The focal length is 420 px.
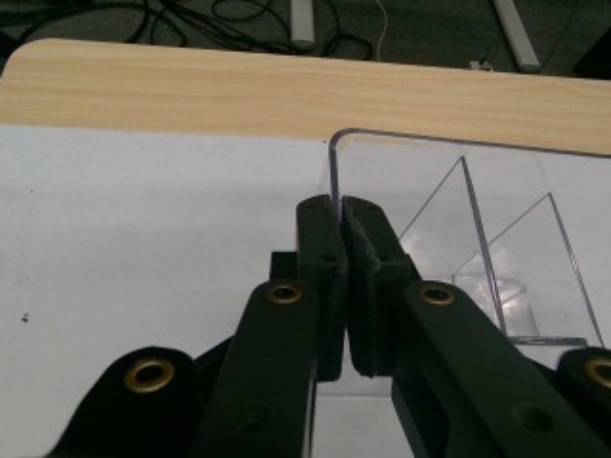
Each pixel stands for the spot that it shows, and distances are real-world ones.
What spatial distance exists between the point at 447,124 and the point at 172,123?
0.619 ft

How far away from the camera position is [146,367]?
0.204 feet

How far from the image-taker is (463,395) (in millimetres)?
54

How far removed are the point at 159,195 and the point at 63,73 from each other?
0.423ft

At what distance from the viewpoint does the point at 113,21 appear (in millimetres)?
1168

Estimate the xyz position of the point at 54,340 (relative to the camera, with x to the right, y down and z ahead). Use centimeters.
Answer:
(-10.6, 4.7, 17.5)

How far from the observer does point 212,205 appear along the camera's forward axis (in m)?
0.217

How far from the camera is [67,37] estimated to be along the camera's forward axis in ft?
3.639

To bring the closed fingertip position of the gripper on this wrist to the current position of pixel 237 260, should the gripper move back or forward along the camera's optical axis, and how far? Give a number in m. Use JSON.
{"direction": "forward", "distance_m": 0.093}

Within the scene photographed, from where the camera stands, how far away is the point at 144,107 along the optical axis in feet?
0.870

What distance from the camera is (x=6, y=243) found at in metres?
0.192

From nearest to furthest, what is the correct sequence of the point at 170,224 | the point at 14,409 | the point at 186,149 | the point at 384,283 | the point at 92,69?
1. the point at 384,283
2. the point at 14,409
3. the point at 170,224
4. the point at 186,149
5. the point at 92,69

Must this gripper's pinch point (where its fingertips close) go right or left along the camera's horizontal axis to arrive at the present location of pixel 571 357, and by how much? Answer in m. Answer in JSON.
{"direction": "right", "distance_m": 0.030}

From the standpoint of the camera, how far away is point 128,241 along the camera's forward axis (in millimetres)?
201

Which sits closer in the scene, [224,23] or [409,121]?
[409,121]

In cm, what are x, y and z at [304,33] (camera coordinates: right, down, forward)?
(-0.3, -57.7, 121.9)

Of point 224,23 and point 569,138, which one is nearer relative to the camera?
point 569,138

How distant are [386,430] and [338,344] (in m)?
0.115

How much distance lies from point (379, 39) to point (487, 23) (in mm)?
423

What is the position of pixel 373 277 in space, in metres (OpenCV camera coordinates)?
(0.013, 0.010, 0.082)

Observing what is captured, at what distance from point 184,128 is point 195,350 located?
0.473 feet

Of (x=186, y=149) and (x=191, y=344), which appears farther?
(x=186, y=149)

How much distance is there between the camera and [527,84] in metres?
0.329

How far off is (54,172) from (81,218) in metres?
0.032

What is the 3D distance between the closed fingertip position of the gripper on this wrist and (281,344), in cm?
5.2

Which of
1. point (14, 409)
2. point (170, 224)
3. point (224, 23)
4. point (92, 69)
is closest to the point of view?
point (14, 409)

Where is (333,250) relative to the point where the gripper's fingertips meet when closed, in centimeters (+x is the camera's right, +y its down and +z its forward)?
(-0.4, 0.3, -2.2)
